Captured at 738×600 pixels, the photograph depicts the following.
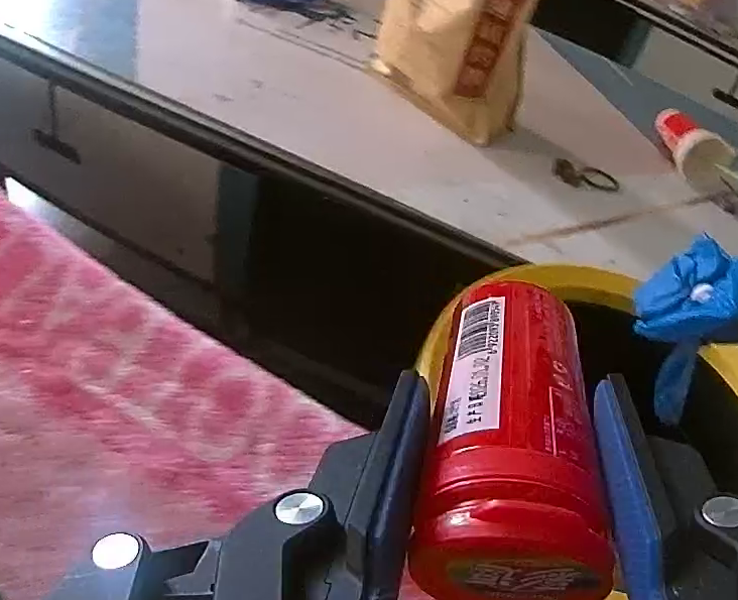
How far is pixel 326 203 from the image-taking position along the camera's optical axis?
61.9 cm

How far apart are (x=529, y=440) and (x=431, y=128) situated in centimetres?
64.6

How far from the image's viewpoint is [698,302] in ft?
0.703

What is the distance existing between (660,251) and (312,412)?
0.522 metres

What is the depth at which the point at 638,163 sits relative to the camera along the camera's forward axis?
30.25 inches

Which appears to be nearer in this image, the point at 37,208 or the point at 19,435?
the point at 19,435

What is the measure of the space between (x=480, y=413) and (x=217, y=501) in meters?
0.147

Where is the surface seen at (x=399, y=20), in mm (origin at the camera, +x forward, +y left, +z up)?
(688, -26, 330)

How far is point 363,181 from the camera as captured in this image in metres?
0.605

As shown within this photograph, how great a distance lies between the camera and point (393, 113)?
2.336ft

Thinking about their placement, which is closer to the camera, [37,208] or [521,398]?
[521,398]

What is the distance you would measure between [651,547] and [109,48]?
795 mm

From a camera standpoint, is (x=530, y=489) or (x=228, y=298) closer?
(x=530, y=489)

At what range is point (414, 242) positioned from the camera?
60.3cm

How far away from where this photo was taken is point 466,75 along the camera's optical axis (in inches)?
25.80

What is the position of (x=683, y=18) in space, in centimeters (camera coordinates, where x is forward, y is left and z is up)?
(152.3, -90.0, 83.4)

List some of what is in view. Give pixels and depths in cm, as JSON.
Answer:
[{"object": "pink blanket", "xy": [44, 345], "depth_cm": 24.3}, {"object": "blue glove", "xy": [695, 289], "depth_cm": 22.0}, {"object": "red cylindrical can", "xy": [518, 446], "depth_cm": 9.5}]

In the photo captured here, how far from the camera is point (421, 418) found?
108 millimetres
